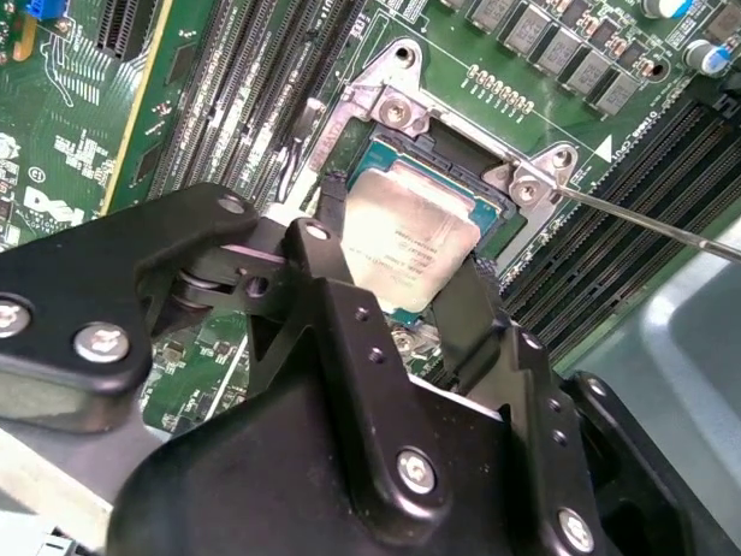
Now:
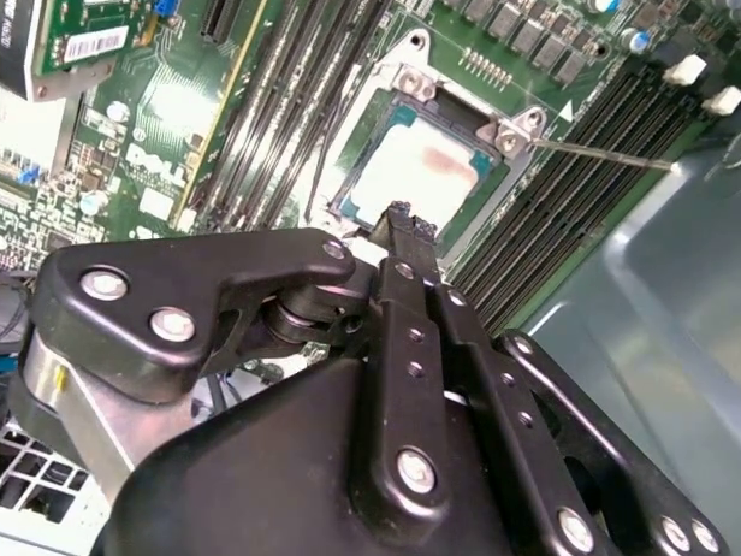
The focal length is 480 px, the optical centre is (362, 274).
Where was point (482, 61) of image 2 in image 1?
[494, 84]
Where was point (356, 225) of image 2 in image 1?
hidden
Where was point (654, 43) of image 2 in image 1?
[731, 61]
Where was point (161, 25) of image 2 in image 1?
[48, 31]
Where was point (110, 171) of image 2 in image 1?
[4, 220]
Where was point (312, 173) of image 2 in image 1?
hidden
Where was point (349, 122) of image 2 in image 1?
[314, 161]
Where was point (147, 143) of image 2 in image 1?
[49, 186]
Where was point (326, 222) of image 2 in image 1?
hidden
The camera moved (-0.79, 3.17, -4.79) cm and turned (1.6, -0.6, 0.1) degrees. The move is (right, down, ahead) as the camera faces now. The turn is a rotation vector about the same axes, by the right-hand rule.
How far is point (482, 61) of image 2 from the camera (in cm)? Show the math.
In image 1: (494, 84)
Lens distortion: small
Without the rotation = (494, 84) rotated by (-1.6, 0.6, -0.1) degrees = (498, 99)
Shift in y = 99 - 61 = 38 px
Pixels from centre = 99 - 274 = -175 px
Depth = (focal length * move down - pixels from centre * move ahead) / shift = (480 * 3.17 - (-175) * (-4.79)) / 38 = (1521.6 - 838.25) / 38 = 683.35 / 38 = 18.0 cm
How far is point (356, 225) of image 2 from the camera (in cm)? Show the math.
In image 1: hidden, so can't triangulate
Depth by eye: about 21.5 cm
